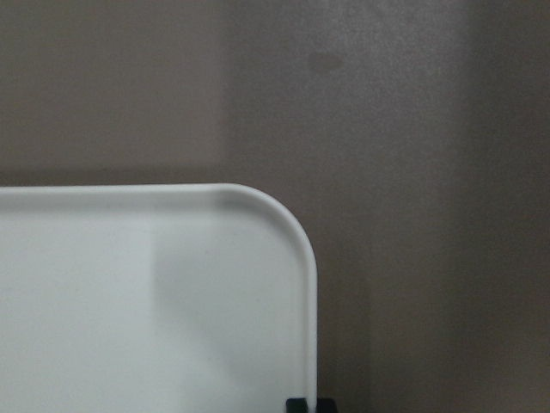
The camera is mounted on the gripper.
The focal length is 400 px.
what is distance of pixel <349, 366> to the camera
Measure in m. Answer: 0.160 meters
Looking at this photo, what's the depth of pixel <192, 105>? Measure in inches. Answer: 6.6 inches
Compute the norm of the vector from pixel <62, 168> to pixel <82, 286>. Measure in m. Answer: 0.053 meters
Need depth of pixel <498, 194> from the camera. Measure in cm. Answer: 15.2 centimeters
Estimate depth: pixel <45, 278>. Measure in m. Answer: 0.170 meters
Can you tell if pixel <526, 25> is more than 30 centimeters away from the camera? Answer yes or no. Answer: no
